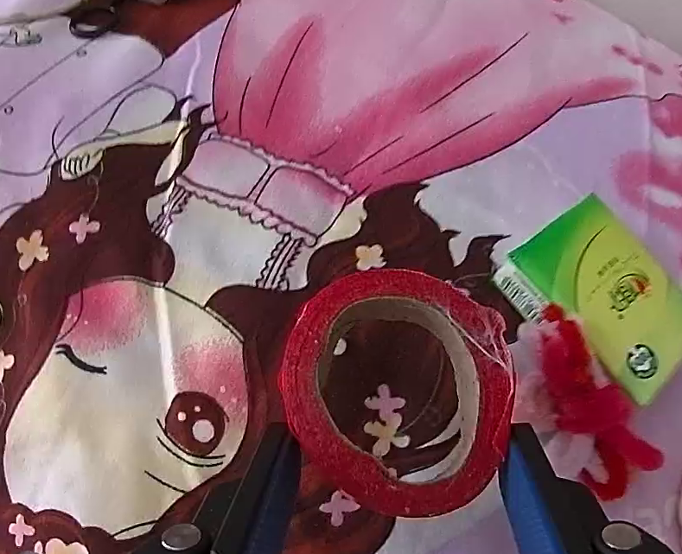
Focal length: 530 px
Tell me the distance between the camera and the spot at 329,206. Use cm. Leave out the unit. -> 18.3
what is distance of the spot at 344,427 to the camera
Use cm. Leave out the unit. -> 15.0
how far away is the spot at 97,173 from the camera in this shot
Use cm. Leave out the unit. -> 17.7
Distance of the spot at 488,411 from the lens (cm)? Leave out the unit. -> 11.1
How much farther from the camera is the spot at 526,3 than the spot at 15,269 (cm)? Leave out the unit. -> 8.8
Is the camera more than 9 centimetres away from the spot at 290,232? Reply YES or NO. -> YES
